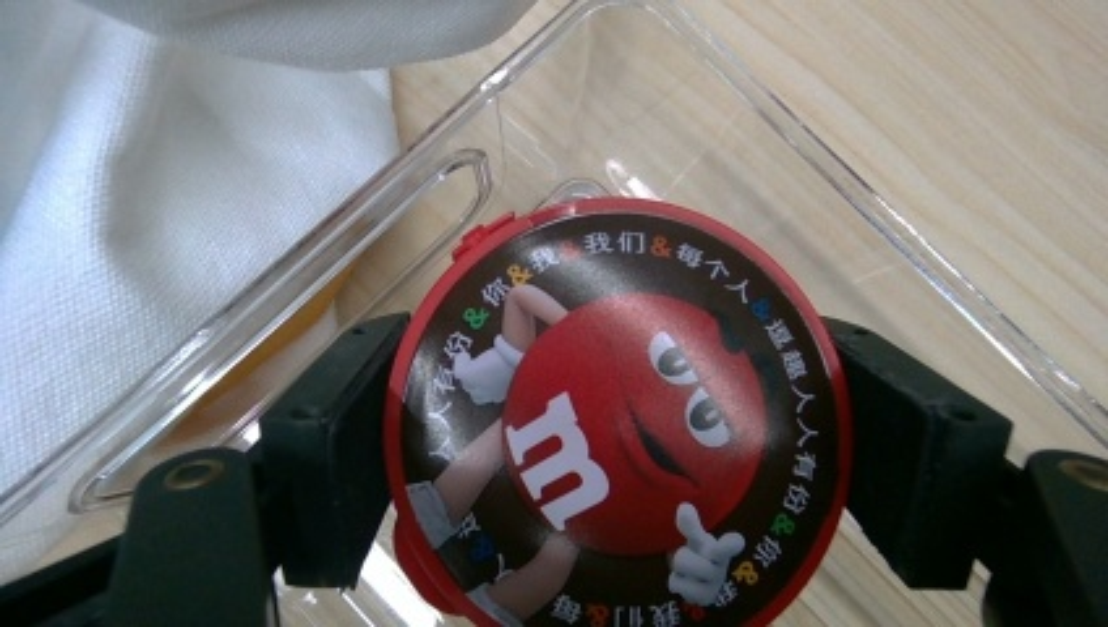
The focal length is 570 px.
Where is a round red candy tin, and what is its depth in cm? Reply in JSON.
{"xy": [618, 424], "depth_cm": 7.3}
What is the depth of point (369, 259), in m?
0.158
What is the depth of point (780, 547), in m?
0.072
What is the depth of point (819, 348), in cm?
7.4
